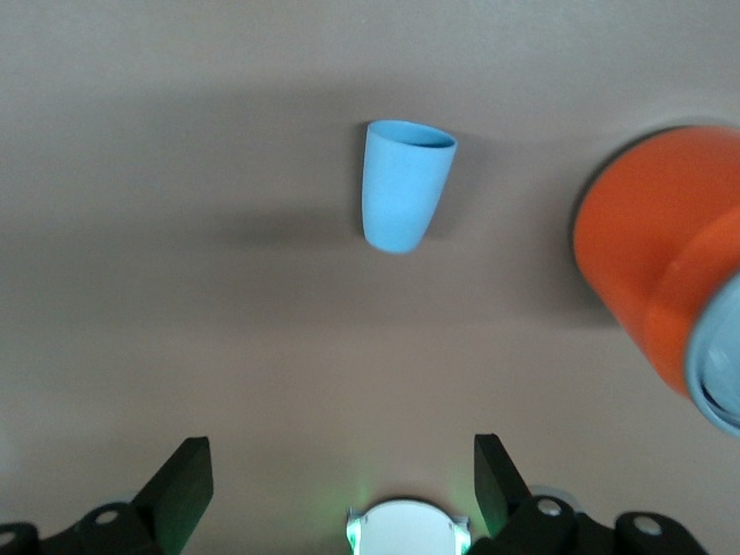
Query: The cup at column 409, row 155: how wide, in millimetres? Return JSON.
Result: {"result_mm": 70}
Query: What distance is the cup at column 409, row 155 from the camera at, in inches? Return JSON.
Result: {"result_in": 14.3}
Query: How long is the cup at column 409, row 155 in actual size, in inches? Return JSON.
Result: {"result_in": 4.8}
